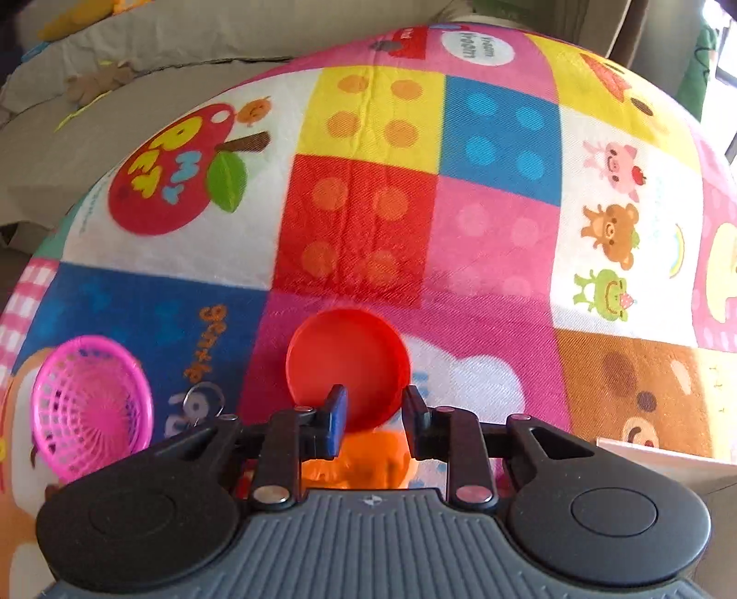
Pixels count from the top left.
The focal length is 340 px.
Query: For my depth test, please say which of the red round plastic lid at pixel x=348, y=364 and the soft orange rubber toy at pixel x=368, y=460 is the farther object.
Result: The red round plastic lid
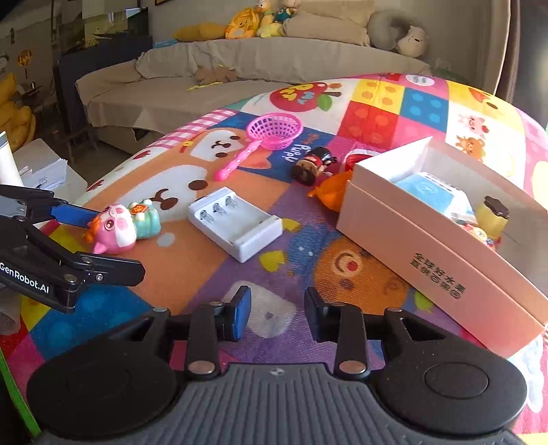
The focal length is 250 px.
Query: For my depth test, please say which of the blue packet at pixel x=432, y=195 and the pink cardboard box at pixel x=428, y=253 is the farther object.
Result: The blue packet
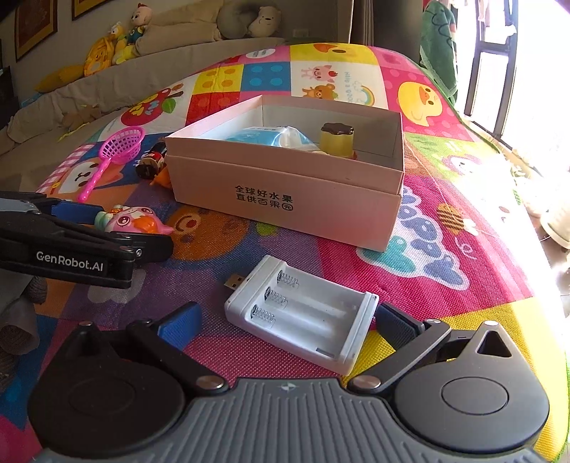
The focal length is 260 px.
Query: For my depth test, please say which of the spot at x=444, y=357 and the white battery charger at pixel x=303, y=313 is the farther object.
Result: The white battery charger at pixel x=303, y=313
